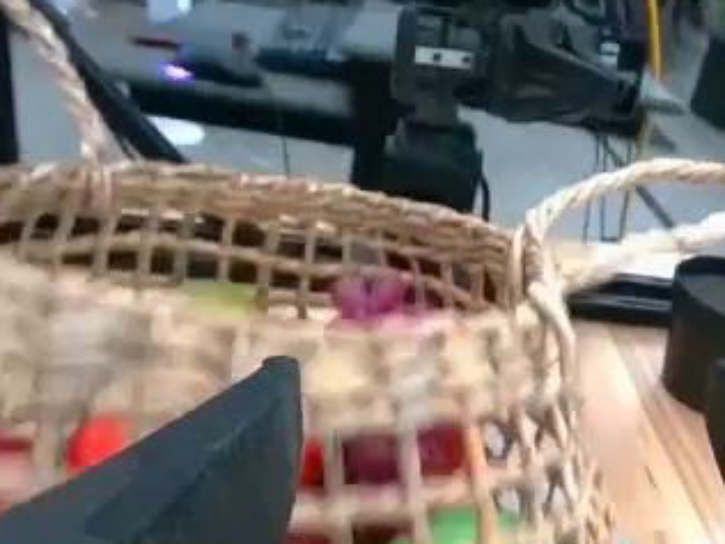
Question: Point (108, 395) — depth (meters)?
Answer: 0.189 meters.

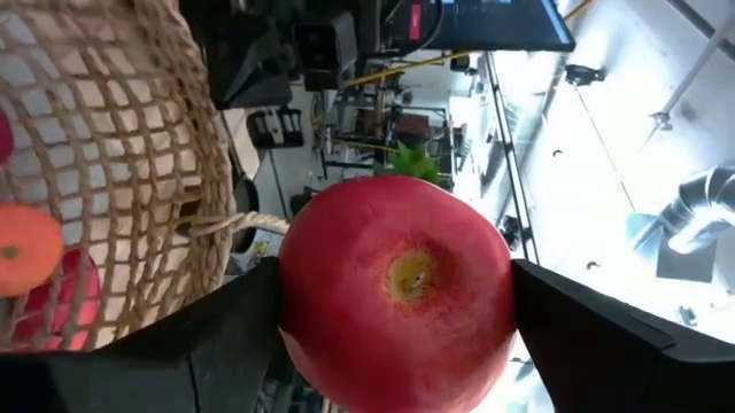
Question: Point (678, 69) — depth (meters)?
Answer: 2.833 meters.

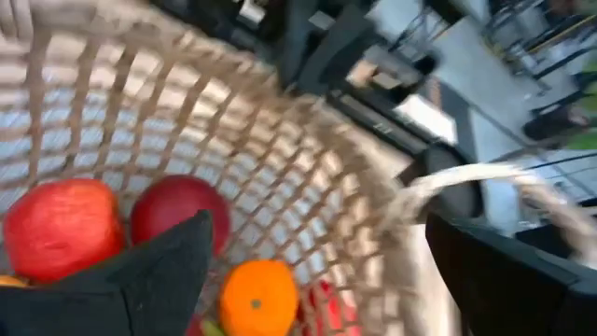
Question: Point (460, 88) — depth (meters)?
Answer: 2.807 meters.

